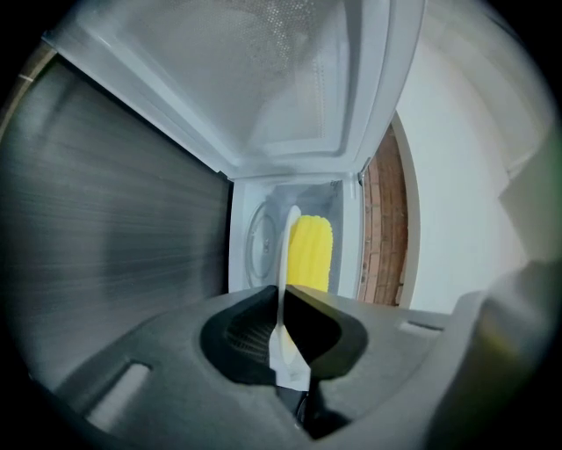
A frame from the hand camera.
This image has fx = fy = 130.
Tell me the distance from the viewpoint to the turntable @ column 259, row 250. (Unit: centimetres) Round it. Leave out the unit. 30
How far does the spot at pixel column 227, row 243 lie from the point of view of this shot, in centimetres? Round it. Leave out the unit. 26
The turntable @ column 259, row 250 is how far from the spot at pixel column 276, row 165, in centimetres? Round it. Leave out the unit. 19
Give me the depth of the spot at pixel column 238, row 133. (Unit: centimetres) Round it. Leave out the unit. 13
